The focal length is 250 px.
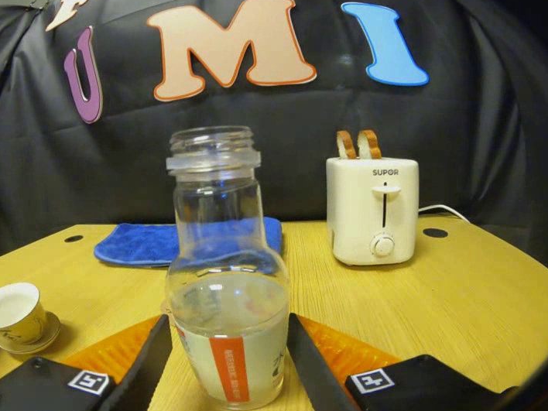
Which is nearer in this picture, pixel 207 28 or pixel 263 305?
pixel 263 305

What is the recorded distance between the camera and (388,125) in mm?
465

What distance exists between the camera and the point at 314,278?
31.1 cm

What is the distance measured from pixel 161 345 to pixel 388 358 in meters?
0.121

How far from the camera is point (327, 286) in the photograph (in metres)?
0.286

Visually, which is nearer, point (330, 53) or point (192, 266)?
point (192, 266)

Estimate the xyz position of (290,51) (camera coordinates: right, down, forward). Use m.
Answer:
(0.051, -0.371, 0.431)

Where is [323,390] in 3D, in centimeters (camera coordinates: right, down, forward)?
(2.6, 8.8, 7.6)

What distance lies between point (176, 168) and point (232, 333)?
7.8 cm

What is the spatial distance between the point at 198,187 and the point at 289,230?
0.441 m

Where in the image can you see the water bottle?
[229, 292]

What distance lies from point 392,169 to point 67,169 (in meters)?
0.820

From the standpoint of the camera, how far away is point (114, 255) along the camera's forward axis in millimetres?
352

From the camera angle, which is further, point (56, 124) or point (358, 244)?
point (56, 124)

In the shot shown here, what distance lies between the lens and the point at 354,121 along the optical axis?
1.548ft

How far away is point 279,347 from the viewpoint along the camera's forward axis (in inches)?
4.12

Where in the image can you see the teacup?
(11,312)

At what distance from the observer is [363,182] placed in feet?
0.953

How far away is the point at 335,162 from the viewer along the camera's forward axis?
1.061ft
